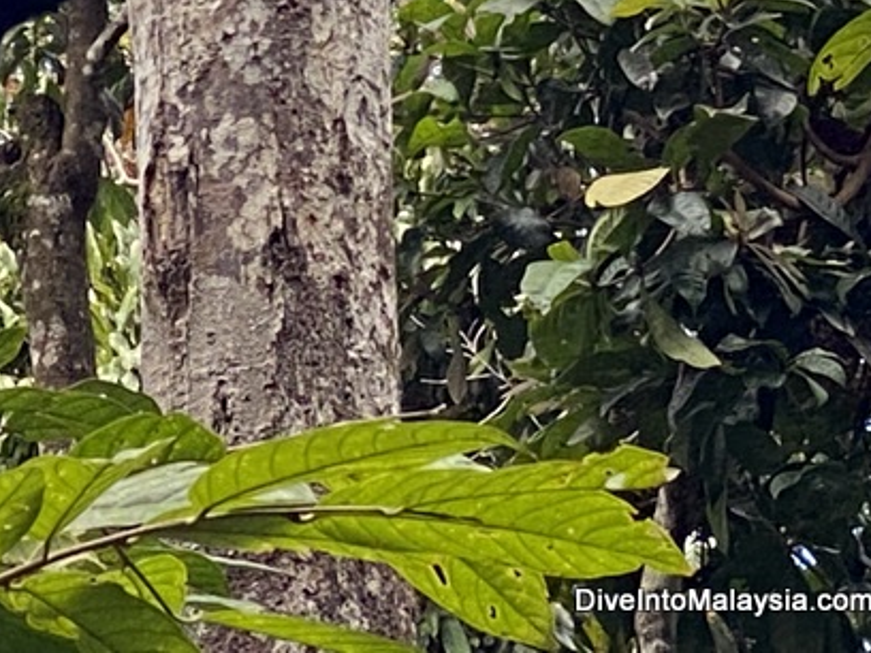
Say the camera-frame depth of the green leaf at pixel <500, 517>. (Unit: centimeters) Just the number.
176.6

